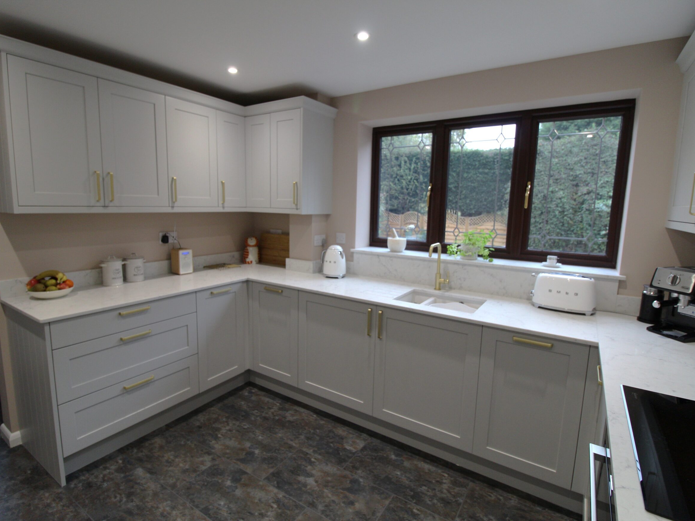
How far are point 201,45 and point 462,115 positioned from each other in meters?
1.83

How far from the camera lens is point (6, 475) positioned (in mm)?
2028

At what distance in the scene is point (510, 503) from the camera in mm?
1919

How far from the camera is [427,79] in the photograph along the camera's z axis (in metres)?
2.67

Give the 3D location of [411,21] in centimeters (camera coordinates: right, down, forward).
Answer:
(32, -120, 184)

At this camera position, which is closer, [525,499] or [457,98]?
[525,499]

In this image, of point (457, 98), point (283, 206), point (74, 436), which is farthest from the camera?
point (283, 206)

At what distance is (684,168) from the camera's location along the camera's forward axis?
181 centimetres

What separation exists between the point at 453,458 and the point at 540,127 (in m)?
2.26

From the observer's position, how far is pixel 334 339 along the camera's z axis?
253 cm

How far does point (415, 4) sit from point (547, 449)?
2256mm

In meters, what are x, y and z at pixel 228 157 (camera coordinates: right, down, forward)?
(-1.00, -0.87, 3.10)

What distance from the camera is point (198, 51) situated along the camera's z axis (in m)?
2.27

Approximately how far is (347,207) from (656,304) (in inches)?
85.4

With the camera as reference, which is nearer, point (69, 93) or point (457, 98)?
point (69, 93)

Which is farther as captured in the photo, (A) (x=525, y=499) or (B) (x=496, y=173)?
(B) (x=496, y=173)

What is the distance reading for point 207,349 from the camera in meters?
2.69

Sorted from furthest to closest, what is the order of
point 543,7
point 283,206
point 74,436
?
point 283,206 → point 74,436 → point 543,7

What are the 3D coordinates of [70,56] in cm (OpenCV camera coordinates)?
(-157, -116, 209)

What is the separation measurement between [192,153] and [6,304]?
1.49 meters

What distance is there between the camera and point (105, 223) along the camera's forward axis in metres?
2.65

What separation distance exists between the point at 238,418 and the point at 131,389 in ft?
2.45

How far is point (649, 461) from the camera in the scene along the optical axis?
35.6 inches
